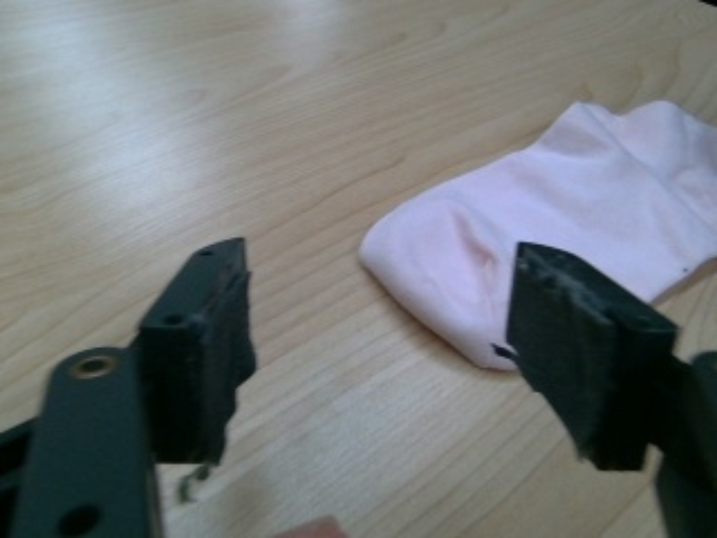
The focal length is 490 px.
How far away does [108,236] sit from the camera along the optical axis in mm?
165

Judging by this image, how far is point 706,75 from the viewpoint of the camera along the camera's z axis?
30.6 centimetres

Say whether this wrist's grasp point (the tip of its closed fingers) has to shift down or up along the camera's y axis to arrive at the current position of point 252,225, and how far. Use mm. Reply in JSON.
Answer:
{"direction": "up", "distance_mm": 23}

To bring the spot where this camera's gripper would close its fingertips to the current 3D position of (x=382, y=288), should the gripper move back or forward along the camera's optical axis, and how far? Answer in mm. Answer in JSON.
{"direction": "forward", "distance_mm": 51}

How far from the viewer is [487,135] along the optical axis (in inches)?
9.26

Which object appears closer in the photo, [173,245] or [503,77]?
[173,245]

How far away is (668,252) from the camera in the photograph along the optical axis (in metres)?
0.185

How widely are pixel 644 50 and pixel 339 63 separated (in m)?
0.205

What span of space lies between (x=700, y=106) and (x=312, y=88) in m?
0.215

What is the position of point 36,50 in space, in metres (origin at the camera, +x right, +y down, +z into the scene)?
(-0.172, -0.117, 0.247)

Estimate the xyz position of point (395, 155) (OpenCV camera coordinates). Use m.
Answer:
(0.016, -0.050, 0.216)

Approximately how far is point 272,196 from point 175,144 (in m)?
0.054

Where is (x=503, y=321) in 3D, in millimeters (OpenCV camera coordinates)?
(43, 16, 150)

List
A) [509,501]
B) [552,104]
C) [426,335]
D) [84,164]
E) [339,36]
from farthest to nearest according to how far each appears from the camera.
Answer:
[339,36]
[552,104]
[84,164]
[426,335]
[509,501]

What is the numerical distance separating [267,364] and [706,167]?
0.705 feet

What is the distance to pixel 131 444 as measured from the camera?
0.053 m

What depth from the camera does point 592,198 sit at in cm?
19.6

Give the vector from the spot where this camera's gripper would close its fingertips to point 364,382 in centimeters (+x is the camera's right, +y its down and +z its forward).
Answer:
(-0.2, 2.6, 2.7)

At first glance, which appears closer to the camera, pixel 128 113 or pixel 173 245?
pixel 173 245

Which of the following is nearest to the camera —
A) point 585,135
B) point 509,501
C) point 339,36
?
point 509,501

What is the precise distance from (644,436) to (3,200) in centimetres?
20.5

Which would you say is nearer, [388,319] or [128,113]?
[388,319]

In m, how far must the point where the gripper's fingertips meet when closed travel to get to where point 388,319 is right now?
0.044

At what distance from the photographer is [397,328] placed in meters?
0.154

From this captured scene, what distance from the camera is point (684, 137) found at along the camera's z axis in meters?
0.227

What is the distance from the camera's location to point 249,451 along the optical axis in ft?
0.401
